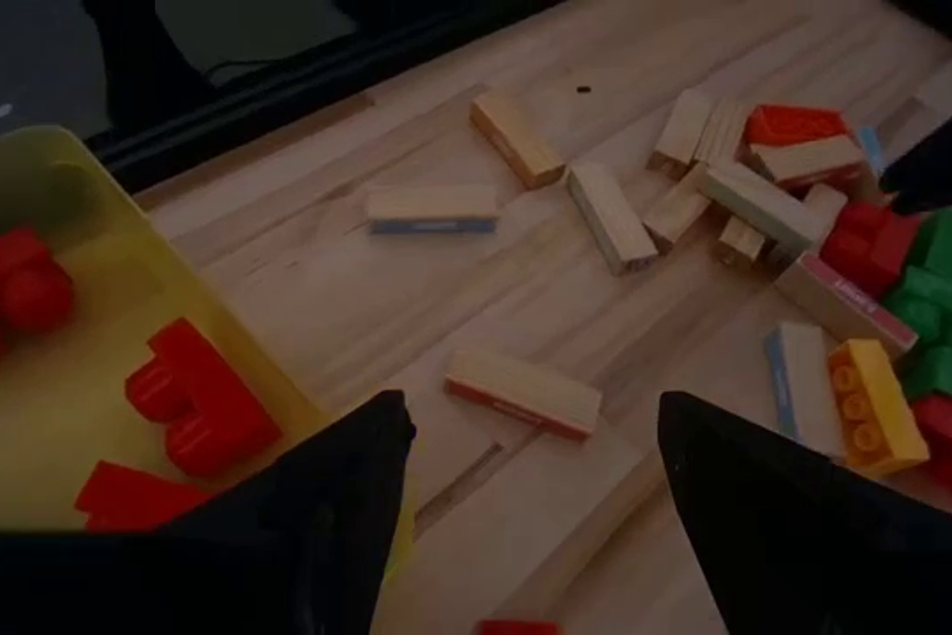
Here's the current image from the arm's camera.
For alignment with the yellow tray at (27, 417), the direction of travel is left.
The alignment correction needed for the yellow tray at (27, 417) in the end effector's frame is 217 mm to the left and 71 mm down.
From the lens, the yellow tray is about 254 mm away.
